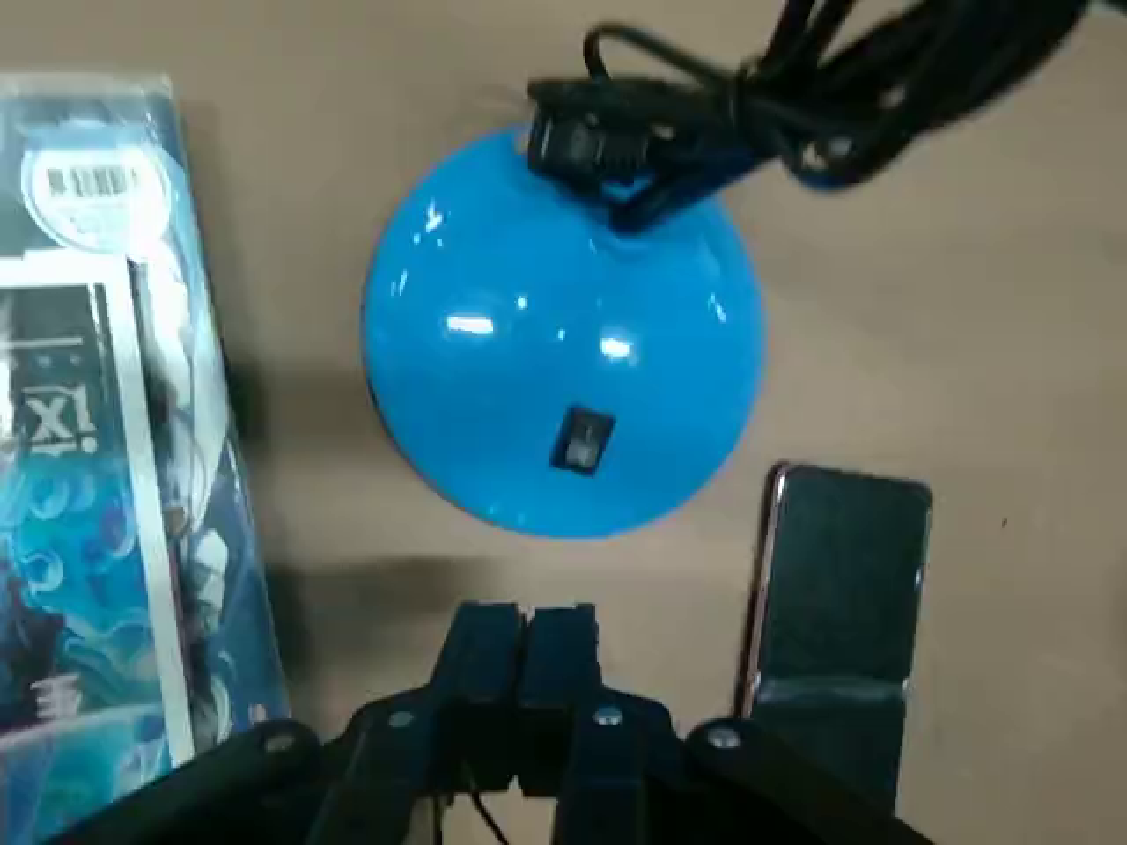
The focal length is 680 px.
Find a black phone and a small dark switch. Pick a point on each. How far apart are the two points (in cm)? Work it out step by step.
Black phone: pixel (837, 581), depth ≈ 26.1 cm
Small dark switch: pixel (578, 437), depth ≈ 19.9 cm
Gap in the image plane ≈ 11.5 cm
Depth gap = 26.1 - 19.9 = 6.2 cm
Total distance = √(gap in the image plane² + depth gap²) = √(11.5² + 6.2²) = 13.1 cm
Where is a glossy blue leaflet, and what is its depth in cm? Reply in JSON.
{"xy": [88, 440], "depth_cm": 18.0}
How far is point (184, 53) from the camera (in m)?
0.196
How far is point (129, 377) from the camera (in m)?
0.183
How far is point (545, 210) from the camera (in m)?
0.217
